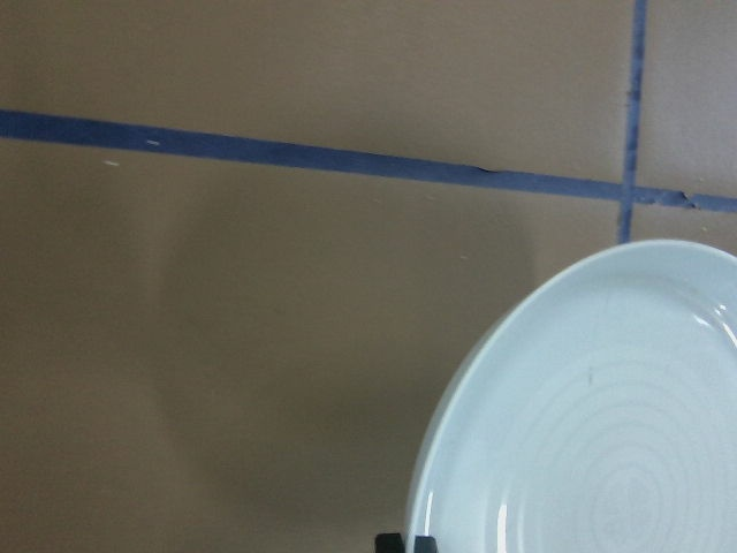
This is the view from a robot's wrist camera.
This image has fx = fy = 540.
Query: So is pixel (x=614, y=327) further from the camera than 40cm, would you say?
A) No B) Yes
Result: A)
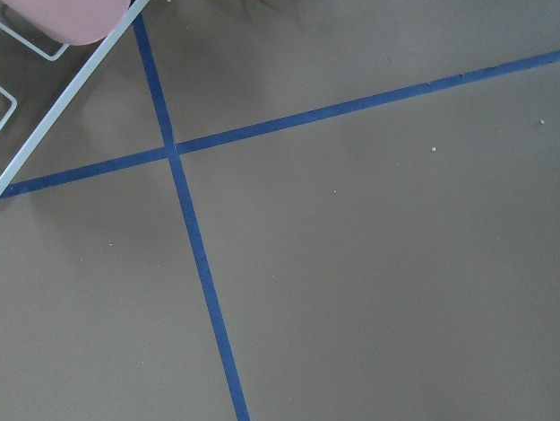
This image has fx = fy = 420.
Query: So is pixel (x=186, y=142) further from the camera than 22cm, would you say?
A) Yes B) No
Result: A)
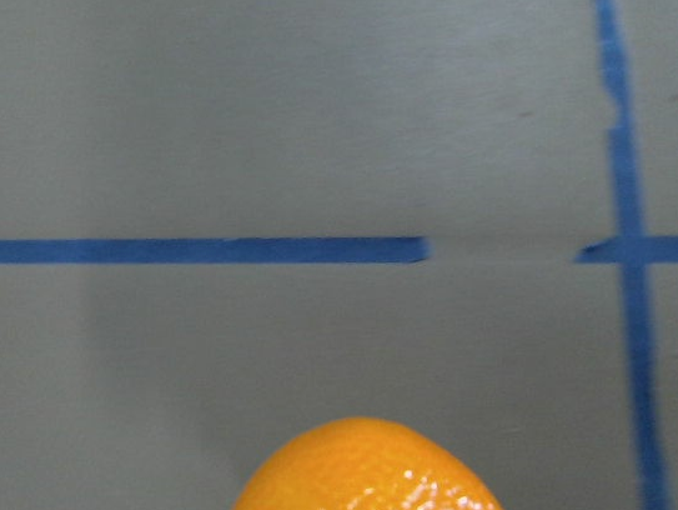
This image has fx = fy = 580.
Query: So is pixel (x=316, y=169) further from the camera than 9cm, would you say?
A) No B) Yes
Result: B)
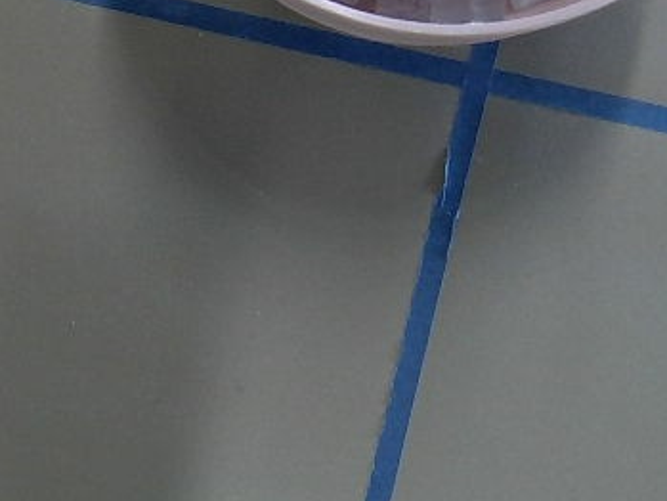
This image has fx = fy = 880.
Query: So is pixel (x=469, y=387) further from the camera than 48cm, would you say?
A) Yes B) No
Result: B)
